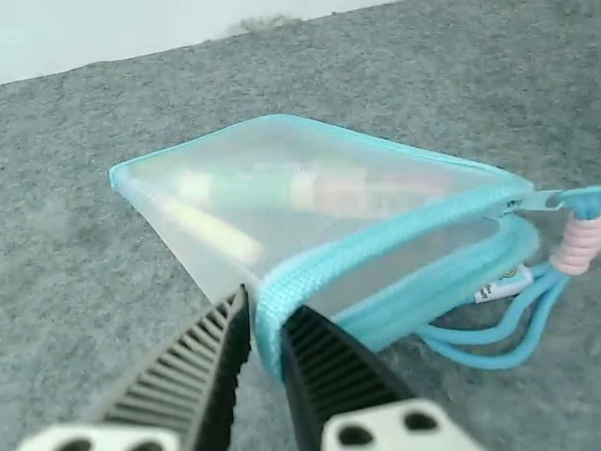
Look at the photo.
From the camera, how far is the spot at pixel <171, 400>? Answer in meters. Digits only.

0.081

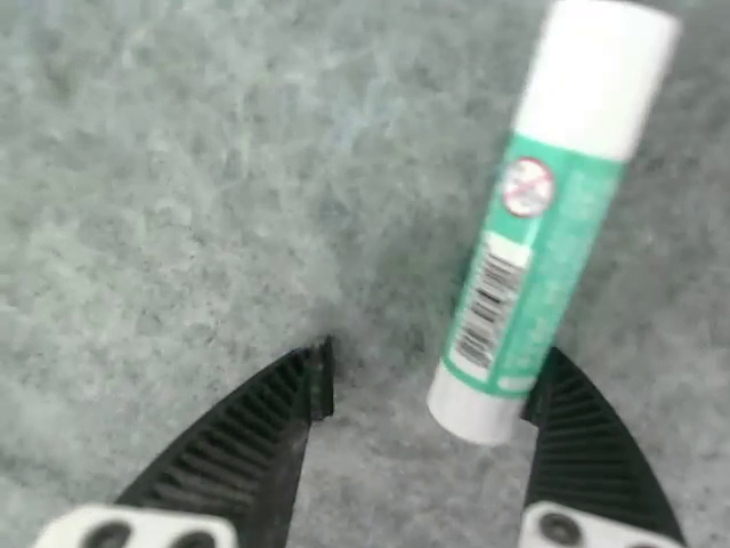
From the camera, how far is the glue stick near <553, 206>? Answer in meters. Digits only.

0.091

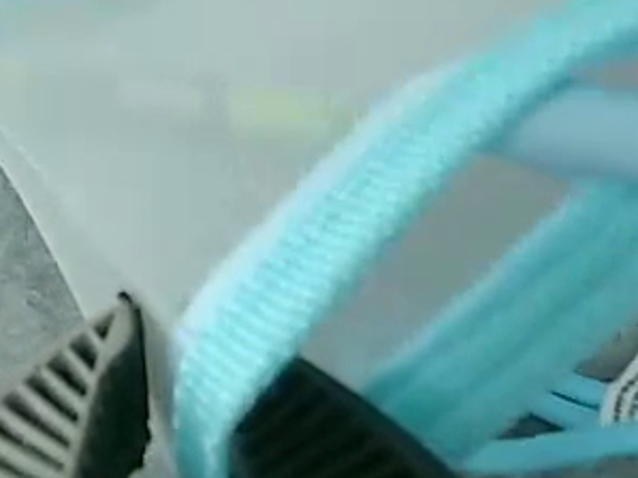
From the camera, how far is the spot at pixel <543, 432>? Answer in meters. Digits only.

0.195

